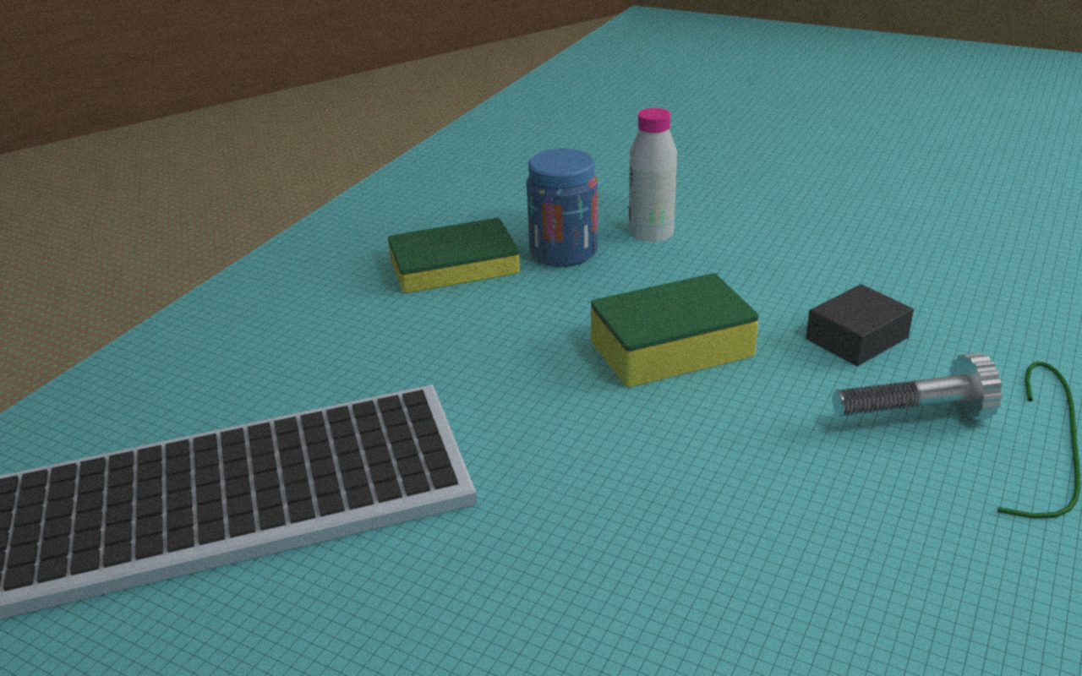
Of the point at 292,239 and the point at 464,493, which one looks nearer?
the point at 464,493

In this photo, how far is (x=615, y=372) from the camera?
2.631 ft

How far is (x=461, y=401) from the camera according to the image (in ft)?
2.568

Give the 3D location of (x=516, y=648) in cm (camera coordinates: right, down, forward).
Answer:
(-1.4, 17.8, 58.3)

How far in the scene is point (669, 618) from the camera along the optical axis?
0.598 metres

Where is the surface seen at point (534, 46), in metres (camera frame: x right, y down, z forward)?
(-0.026, -1.198, 4.197)

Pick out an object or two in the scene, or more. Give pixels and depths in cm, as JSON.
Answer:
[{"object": "keyboard", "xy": [224, 498], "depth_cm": 67.9}, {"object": "bolt", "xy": [958, 389], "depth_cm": 72.5}]

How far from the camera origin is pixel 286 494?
0.675 metres

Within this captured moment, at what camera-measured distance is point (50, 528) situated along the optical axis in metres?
0.656

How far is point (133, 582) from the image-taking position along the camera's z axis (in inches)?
24.78

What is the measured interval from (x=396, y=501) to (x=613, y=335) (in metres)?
0.223

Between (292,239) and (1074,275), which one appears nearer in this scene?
(1074,275)

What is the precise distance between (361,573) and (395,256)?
0.368m

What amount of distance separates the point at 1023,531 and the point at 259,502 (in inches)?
19.36

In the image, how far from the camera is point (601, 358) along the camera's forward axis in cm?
82.5

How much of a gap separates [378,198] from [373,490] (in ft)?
1.604

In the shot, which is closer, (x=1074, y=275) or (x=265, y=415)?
(x=265, y=415)

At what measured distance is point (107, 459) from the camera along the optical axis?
0.717m
